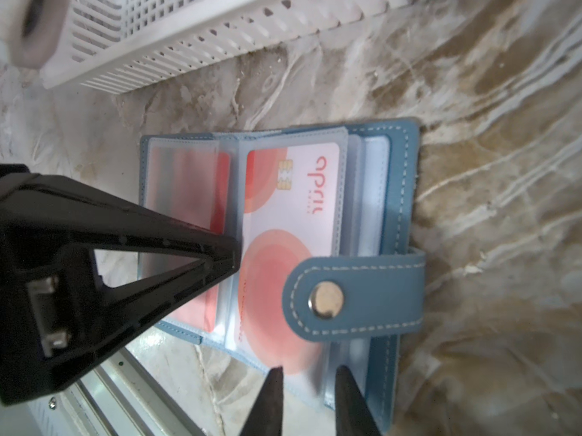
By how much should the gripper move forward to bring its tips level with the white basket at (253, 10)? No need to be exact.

Around 5 cm forward.

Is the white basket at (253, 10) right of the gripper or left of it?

Confirmed: left.

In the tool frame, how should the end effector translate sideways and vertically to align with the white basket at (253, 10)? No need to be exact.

Move the gripper 2 cm left and 10 cm up.

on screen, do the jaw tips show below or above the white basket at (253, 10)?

The jaw tips appear below the white basket at (253, 10) in the photo.

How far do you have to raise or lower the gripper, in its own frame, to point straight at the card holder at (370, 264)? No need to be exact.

The up/down move of the end effector in its own frame that lines it up with the card holder at (370, 264) is 4 cm up.

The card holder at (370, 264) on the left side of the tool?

No.

